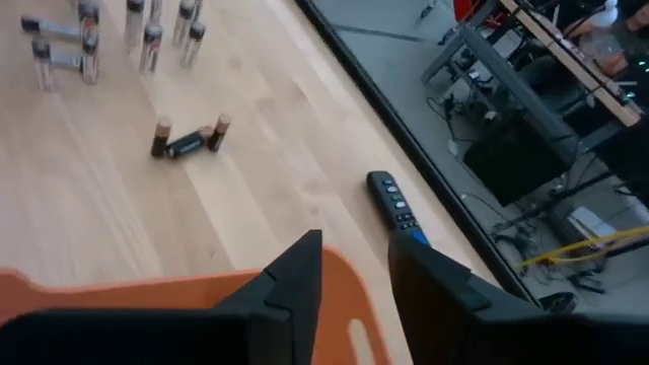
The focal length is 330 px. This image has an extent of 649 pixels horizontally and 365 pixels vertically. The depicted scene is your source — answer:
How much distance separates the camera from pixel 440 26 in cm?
390.7

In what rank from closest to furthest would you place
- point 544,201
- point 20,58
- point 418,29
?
point 20,58 < point 544,201 < point 418,29

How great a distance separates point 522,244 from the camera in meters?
2.294

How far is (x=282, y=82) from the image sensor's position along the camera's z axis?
0.411m

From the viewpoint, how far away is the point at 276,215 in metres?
0.298

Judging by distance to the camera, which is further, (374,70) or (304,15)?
(374,70)

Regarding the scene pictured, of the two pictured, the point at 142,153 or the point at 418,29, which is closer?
the point at 142,153

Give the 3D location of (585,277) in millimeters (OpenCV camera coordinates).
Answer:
(1975, 705, 2458)

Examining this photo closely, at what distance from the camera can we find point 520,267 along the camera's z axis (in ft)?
6.988

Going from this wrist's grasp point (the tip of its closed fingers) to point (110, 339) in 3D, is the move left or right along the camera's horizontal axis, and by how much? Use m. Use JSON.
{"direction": "left", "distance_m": 0.034}

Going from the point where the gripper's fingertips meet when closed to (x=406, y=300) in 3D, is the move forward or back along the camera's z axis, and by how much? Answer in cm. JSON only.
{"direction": "back", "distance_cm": 2.1}

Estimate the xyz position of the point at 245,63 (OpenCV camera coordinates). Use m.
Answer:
(-0.098, -0.148, 0.395)

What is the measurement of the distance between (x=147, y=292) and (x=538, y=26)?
8.420 ft

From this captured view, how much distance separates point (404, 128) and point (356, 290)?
31.2 cm

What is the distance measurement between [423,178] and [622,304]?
306.9 cm

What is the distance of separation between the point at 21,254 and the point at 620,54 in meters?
3.130

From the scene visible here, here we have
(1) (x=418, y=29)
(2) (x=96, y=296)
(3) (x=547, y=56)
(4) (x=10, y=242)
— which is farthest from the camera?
(1) (x=418, y=29)

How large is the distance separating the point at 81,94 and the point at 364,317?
0.931 ft

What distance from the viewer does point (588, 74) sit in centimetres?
196.7

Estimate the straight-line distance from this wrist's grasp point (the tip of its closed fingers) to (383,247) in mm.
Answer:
242

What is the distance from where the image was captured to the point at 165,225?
24.4 cm

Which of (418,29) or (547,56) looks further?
(418,29)

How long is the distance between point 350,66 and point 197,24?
24.8cm

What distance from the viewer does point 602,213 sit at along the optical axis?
2.844 meters

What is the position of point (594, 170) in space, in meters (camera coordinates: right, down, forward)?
(2.214, -0.116, 2.663)

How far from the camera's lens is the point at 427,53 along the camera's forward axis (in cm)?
320.1

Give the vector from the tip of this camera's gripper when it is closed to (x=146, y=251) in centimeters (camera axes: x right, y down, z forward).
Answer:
(-13.7, 2.9, 11.8)
